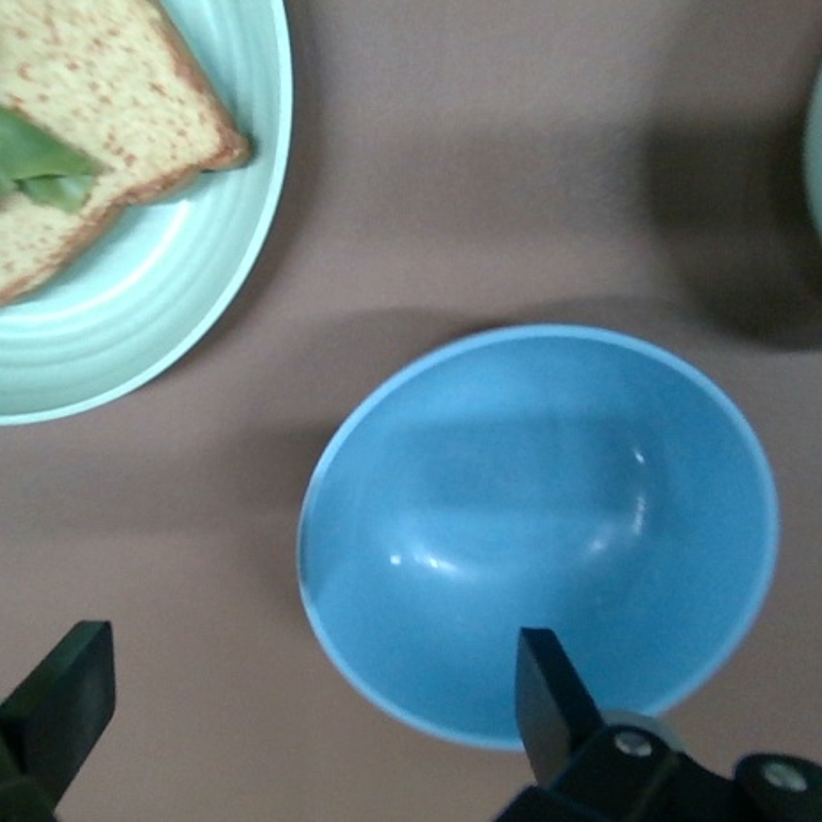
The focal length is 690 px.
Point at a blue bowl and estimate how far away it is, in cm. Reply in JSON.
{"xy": [540, 532], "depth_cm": 24.1}
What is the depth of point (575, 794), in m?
0.088
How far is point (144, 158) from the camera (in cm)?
19.3
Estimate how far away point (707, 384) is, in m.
0.178
